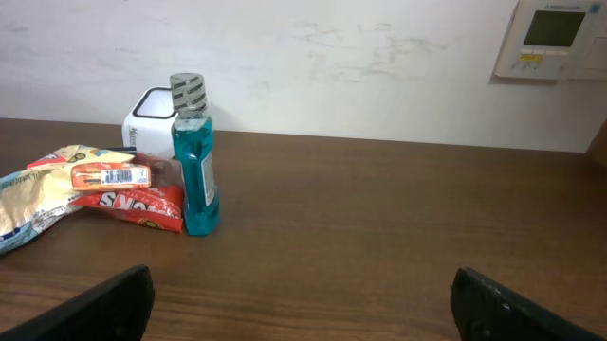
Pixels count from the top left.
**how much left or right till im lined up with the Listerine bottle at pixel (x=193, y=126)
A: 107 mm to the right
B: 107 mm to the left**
B

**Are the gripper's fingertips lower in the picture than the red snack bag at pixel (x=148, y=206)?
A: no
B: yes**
B

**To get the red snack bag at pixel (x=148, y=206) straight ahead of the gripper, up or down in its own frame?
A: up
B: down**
B

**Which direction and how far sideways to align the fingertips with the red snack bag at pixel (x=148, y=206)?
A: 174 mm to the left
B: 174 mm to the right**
A

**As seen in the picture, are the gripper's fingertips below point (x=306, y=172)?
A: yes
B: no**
A

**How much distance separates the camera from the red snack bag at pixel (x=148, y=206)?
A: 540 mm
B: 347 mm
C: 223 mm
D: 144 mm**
B

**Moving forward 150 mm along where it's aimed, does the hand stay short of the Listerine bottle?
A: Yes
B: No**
A

